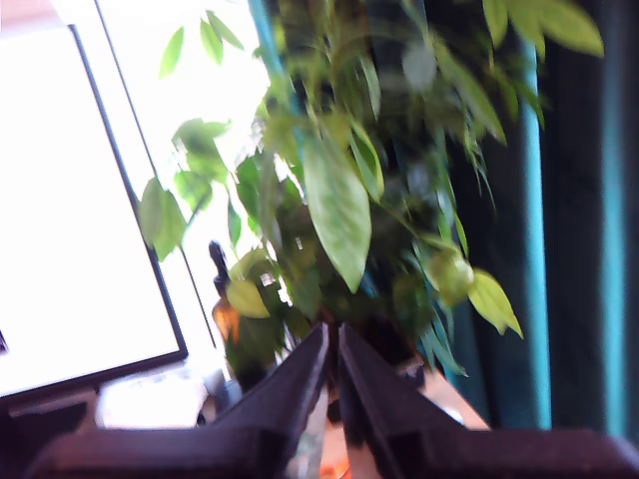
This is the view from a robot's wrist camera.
> Give me the range from the camera to the spot at (620, 90).
Roughly 50.8 centimeters from the viewpoint.
> How far back from the lens is the spot at (25, 275)?
The depth is 42.2 centimeters.
> Is the spot at (569, 303) more in the foreground than the spot at (355, 401)?
No.
> Between the spot at (543, 378) and the spot at (121, 181), which is at greater depth?
The more distant is the spot at (543, 378).
> Tell me the distance between the camera and the spot at (388, 289).
That's 49.4 centimeters.
> Give the 3D distance separating the spot at (388, 289) and the spot at (543, 378).
It's about 33.2 centimeters.
> Please determine how far apart the spot at (620, 90) and the spot at (25, 275) are.
roughly 64.4 centimeters
